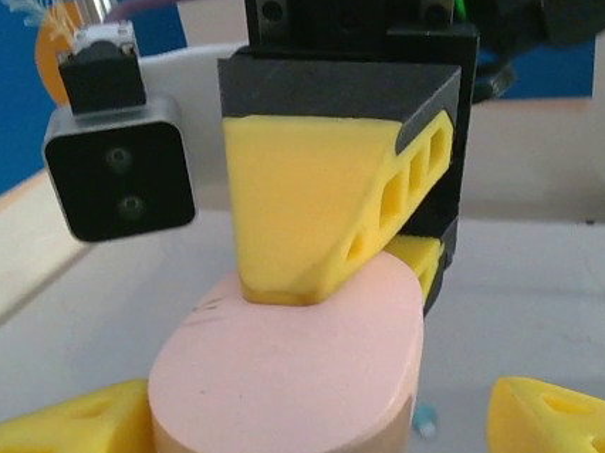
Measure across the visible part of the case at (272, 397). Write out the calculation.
Physical span ≈ 3.8 cm
Edges: (149, 397), (415, 397)
Span in pixels = 415 - 149 = 266 px
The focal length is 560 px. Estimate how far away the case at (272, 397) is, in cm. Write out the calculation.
Distance from the camera = focal length · physical span / span in pixels = 560 · 3.8 / 266 = 8.0 cm
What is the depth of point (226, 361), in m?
0.09
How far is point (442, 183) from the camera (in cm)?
16.1
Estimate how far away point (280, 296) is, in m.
0.10
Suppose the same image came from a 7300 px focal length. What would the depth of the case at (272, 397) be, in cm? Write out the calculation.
Distance from the camera = focal length · physical span / span in pixels = 7300 · 3.8 / 266 = 104.3 cm
